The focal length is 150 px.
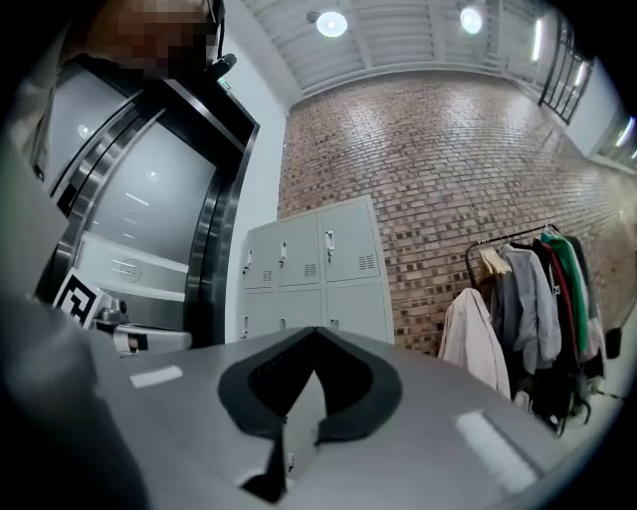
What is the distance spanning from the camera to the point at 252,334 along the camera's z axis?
0.829 meters

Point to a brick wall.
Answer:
(448, 168)
